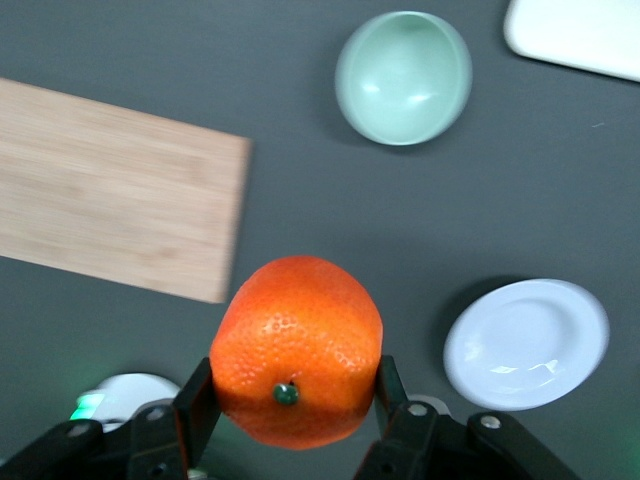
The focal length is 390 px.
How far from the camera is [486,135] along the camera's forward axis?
484 millimetres

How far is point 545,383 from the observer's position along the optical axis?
58.4 cm

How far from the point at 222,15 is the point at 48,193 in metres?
0.32

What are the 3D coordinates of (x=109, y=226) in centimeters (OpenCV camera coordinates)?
(-29.0, -2.4, 52.4)

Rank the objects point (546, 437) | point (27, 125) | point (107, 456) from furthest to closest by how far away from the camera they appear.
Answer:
point (546, 437) → point (27, 125) → point (107, 456)

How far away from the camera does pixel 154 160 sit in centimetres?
49.1

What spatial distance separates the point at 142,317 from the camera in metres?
0.58

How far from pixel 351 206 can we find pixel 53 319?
487mm

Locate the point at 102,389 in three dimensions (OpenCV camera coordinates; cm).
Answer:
(-35.1, 23.2, 61.2)

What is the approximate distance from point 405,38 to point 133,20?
0.32 metres

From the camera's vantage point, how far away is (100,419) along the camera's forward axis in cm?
55.2

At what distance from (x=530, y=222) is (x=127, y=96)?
0.55 metres

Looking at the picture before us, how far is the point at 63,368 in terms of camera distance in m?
0.62

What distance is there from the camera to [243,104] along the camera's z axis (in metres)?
0.48

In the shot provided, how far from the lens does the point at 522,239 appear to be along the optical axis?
1.737 feet

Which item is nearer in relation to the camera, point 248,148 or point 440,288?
point 248,148

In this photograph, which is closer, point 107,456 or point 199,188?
point 107,456

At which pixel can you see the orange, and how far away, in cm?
(296,350), 13.0 cm
